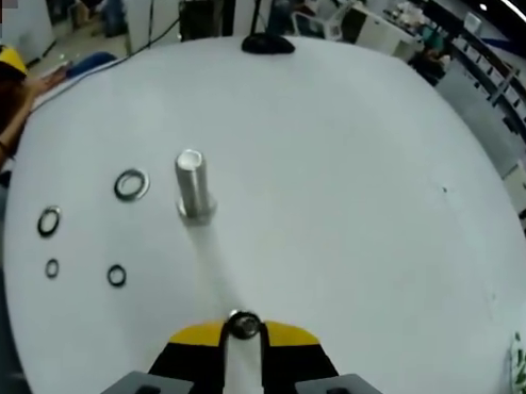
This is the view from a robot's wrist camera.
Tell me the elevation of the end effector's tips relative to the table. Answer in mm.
34
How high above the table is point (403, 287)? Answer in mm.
0
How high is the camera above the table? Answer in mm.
173
